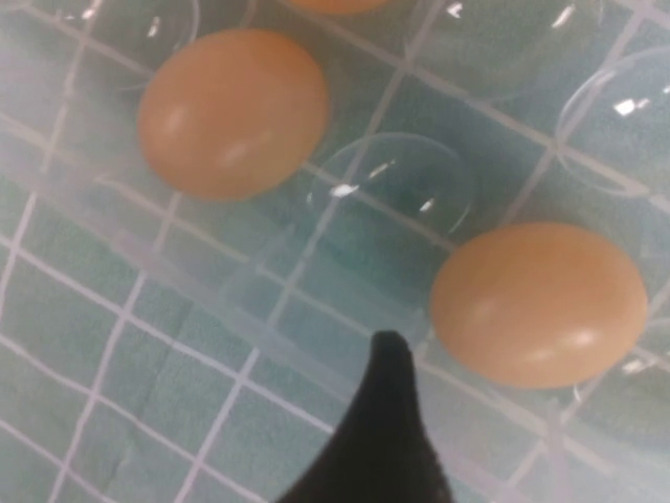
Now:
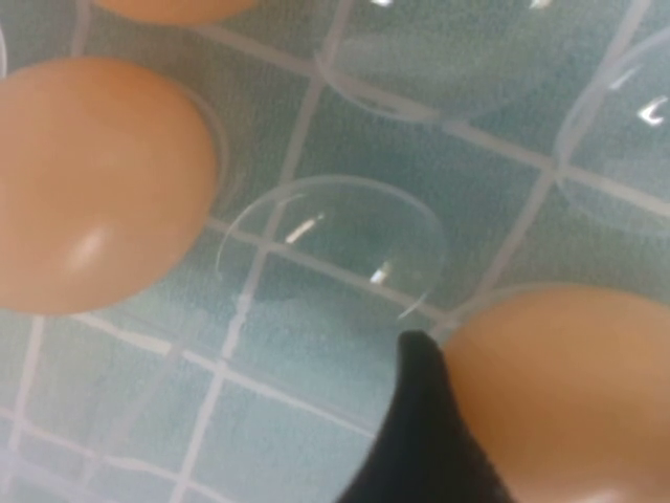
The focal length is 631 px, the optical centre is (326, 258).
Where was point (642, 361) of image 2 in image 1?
[598, 260]
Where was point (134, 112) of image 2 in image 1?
[289, 63]
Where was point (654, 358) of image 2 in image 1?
[607, 260]
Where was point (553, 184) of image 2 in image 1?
[554, 159]
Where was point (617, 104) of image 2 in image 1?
[601, 106]
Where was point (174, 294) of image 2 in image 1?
[269, 218]
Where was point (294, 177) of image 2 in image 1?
[376, 132]
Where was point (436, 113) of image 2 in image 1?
[479, 100]
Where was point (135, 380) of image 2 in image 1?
[224, 285]
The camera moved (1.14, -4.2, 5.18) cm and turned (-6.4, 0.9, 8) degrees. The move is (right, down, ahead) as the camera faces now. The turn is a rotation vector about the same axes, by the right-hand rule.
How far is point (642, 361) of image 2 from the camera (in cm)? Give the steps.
Match in image 1: (598, 260)
Lens distortion: small
Corrected for the turn = (598, 260) rotated by (6.4, -0.9, -8) degrees = (581, 152)
Parallax in y = 152 − 361 = -209 px
Pixels from centre = 152 − 258 = -106 px
Depth = (focal length × move down − pixels from centre × move ahead) / parallax = (631 × (-4.2) − (-106) × 5.18) / (-209) = (-2650.2 − (-549.08)) / (-209) = -2101.12 / (-209) = 10.1 cm
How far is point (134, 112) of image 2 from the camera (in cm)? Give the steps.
Match in image 1: (289, 63)
Lens distortion: small
Corrected for the turn = (289, 63) rotated by (6.4, -0.9, -8) degrees = (244, -9)
Parallax in y = -9 − 112 = -121 px
Pixels from centre = -9 − 258 = -267 px
Depth = (focal length × move down − pixels from centre × move ahead) / parallax = (631 × (-4.2) − (-267) × 5.18) / (-121) = (-2650.2 − (-1383.06)) / (-121) = -1267.14 / (-121) = 10.5 cm
